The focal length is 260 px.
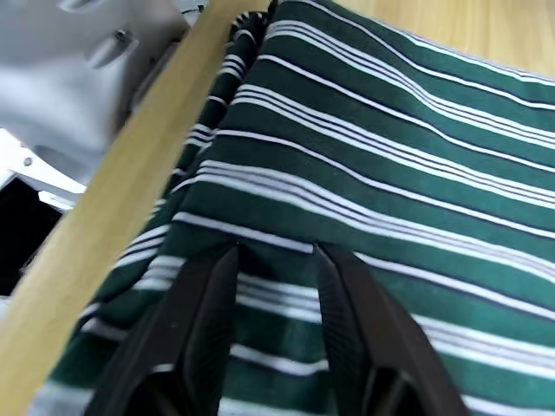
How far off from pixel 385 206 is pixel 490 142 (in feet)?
0.285

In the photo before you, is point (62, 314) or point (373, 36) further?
point (373, 36)

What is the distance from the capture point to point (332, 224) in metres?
0.114

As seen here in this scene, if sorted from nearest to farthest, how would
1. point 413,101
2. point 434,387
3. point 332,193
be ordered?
point 434,387, point 332,193, point 413,101

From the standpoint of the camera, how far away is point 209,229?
0.331 ft

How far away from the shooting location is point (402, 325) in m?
0.062

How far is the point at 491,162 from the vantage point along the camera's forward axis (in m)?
0.148

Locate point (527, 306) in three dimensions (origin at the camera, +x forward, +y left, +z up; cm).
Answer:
(11.5, -11.0, -3.6)

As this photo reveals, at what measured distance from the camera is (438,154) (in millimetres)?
143

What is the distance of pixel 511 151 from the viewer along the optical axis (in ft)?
0.498

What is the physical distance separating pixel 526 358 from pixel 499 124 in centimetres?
13.1

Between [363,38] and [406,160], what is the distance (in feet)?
0.250

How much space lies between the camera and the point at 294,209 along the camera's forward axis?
0.109 m

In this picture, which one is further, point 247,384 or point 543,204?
point 543,204

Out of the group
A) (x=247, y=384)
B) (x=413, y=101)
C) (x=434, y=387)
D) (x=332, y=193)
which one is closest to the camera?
(x=434, y=387)

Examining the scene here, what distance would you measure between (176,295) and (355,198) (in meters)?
0.088

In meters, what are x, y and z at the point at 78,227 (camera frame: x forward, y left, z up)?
(0.111, 0.084, -0.002)

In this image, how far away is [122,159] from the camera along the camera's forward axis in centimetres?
12.2

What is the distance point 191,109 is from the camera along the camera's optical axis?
132mm

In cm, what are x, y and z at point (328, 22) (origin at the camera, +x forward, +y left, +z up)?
(14.4, -2.8, 11.1)

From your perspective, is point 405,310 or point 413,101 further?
point 413,101

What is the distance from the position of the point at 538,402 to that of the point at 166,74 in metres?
0.226

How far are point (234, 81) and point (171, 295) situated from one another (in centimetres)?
11.3
